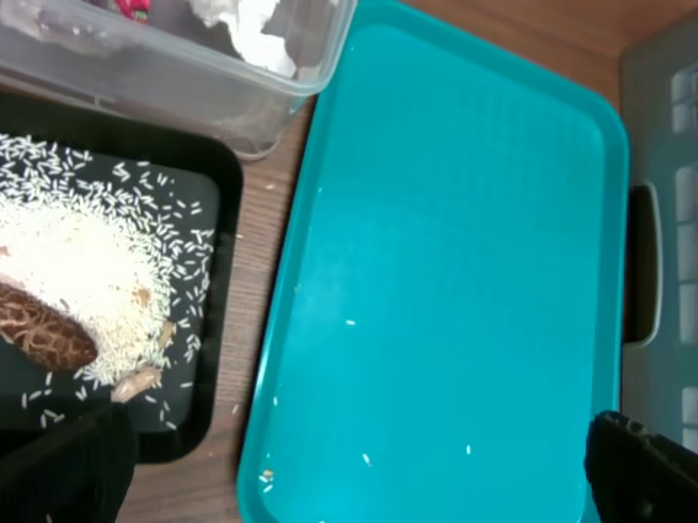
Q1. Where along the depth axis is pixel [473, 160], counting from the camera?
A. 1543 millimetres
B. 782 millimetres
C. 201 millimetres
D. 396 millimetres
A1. D.

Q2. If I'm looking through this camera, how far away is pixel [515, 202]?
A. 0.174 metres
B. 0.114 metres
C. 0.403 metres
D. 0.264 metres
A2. C.

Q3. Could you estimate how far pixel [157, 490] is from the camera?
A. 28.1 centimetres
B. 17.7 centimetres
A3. A.

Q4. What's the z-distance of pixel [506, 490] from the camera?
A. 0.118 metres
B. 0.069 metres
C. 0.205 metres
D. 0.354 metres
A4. D.

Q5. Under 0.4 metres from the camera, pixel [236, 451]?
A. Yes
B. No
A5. A.

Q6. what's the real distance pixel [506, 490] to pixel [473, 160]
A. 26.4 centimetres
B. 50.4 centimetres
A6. A.

